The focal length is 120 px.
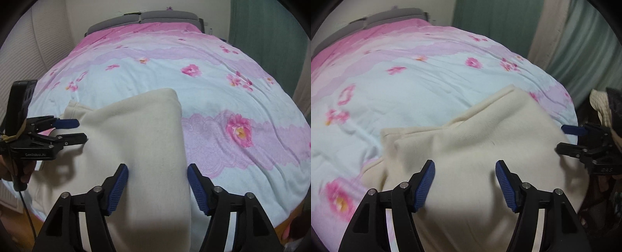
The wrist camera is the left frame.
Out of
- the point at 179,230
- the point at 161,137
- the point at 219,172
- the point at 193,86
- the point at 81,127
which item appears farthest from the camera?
the point at 193,86

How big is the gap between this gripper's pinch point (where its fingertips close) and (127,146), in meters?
0.04

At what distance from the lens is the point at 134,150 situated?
131 mm

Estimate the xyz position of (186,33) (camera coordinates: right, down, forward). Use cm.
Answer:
(24.5, -82.9, 71.2)

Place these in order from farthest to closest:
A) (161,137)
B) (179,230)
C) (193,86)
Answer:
1. (193,86)
2. (161,137)
3. (179,230)

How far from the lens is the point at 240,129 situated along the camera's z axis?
0.20 metres

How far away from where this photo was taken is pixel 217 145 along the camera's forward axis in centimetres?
18.2

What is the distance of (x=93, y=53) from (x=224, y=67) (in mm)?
729

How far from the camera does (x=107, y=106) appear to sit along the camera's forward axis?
17.2 centimetres

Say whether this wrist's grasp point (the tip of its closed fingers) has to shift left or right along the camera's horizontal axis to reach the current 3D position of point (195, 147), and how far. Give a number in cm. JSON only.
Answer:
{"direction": "right", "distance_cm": 6.1}

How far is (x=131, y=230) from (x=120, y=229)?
0.052 feet

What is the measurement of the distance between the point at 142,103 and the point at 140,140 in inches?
2.13

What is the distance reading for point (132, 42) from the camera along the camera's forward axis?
578 mm

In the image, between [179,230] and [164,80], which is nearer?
[179,230]

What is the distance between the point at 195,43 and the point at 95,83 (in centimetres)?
56.7

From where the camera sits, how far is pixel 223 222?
0.04m

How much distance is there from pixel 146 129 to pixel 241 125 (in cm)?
19.9

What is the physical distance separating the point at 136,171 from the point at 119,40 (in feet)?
3.24

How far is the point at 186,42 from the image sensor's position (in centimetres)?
50.7

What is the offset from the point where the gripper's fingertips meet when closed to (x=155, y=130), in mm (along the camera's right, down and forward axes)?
(-3, -40, 6)

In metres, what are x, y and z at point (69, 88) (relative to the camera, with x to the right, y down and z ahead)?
(-0.317, -0.162, 0.325)

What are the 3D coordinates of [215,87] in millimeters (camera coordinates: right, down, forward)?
(156, -123, 275)

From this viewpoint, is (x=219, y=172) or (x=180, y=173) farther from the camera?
(x=219, y=172)

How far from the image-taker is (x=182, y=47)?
441mm

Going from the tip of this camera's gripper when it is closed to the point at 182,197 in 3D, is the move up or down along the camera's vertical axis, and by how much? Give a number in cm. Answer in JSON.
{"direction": "down", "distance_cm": 2.2}

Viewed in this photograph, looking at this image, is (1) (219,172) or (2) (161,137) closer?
(2) (161,137)

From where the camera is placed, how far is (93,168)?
143 mm
